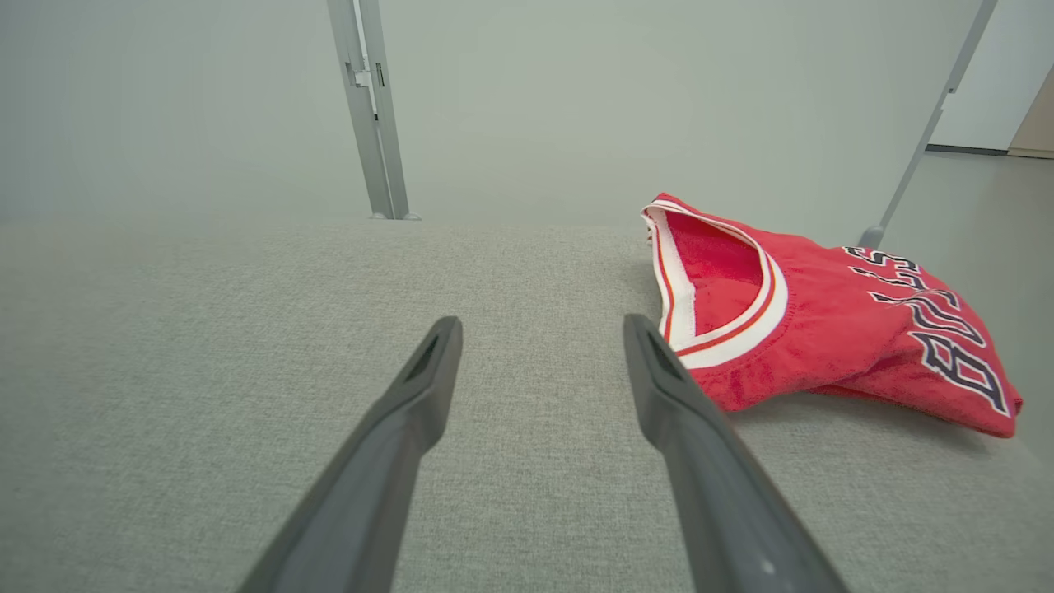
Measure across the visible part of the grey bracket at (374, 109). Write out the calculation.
Physical size ≈ 7.6 cm
Opposite edges: (350, 114), (392, 106)
Apparent size = sqrt((392 - 350)^2 + (114 - 106)^2) = 43 px
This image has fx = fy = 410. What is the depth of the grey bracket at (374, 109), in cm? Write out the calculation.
Distance = focal length * physical size / apparent size = 410 * 7.6 / 43 = 72.5 cm
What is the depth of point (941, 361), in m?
0.212
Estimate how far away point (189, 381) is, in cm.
24.2
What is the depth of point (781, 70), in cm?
65.3
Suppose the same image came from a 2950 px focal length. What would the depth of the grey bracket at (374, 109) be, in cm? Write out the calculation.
Distance = focal length * physical size / apparent size = 2950 * 7.6 / 43 = 521.4 cm
